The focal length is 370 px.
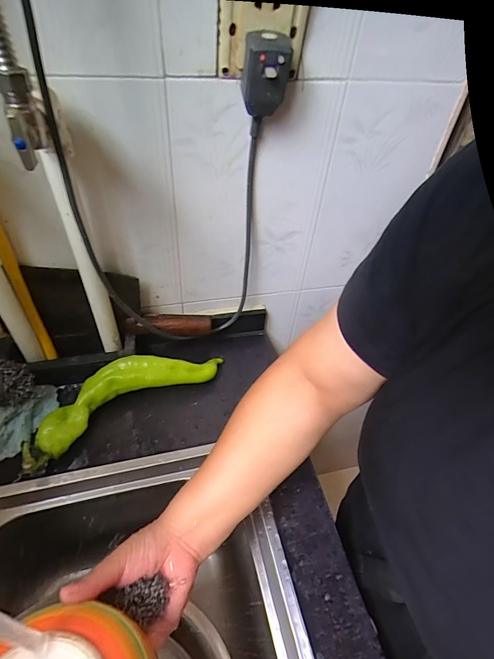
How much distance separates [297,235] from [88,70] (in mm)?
310

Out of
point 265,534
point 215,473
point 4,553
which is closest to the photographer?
point 215,473

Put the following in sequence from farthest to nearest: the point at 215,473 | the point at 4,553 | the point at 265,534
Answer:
the point at 4,553 > the point at 265,534 > the point at 215,473

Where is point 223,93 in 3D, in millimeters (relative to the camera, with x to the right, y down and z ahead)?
(-25, -249, 387)

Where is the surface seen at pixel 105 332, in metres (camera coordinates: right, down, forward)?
(-0.201, 0.005, 0.521)

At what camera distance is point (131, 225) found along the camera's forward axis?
0.468 metres

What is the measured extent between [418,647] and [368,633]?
6.1cm

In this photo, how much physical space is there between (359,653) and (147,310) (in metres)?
0.482

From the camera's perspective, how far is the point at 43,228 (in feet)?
1.466

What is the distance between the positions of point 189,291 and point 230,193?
0.541 feet

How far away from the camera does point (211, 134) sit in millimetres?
402

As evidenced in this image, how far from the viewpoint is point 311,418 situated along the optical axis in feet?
1.204

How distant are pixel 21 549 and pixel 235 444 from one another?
35.9cm

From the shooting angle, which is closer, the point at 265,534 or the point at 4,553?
the point at 265,534

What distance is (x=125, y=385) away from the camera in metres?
0.502

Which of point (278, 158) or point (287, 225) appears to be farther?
point (287, 225)

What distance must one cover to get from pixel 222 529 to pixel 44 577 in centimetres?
32.0

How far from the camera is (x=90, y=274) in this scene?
446 millimetres

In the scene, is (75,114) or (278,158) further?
(278,158)

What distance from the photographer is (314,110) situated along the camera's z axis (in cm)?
41.7

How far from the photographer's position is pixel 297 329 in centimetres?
68.0

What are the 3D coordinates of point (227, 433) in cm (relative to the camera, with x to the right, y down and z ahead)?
(-2.0, 10.6, 37.6)

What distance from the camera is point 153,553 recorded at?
0.324 metres
